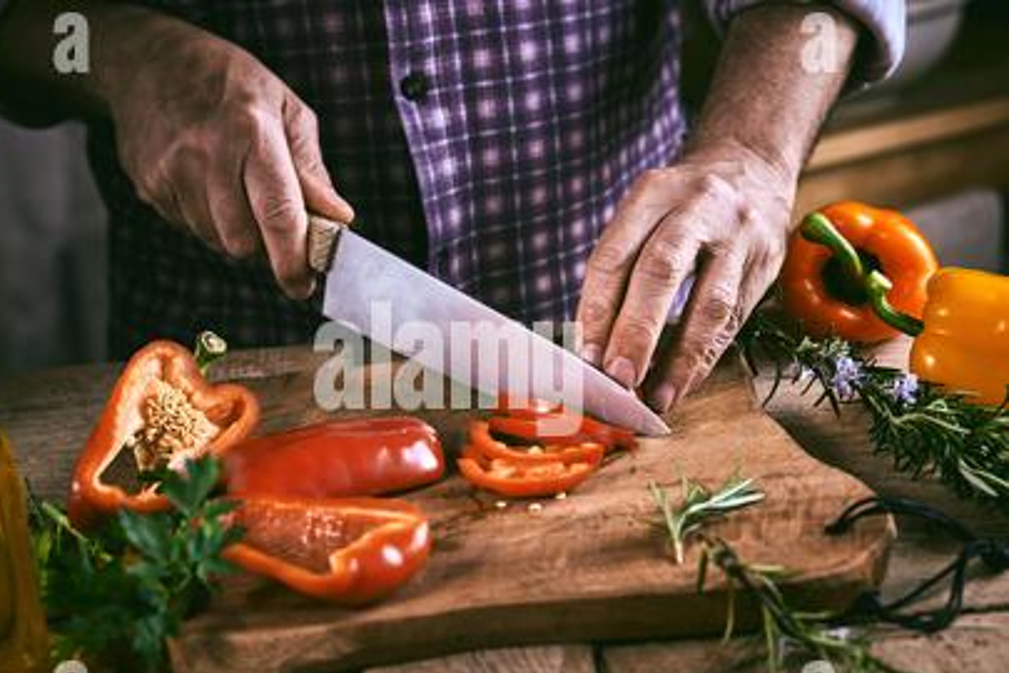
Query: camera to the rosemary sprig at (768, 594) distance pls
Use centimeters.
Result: 99.7cm
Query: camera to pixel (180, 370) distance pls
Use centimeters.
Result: 119.2cm
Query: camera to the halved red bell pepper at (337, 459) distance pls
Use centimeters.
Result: 111.8cm
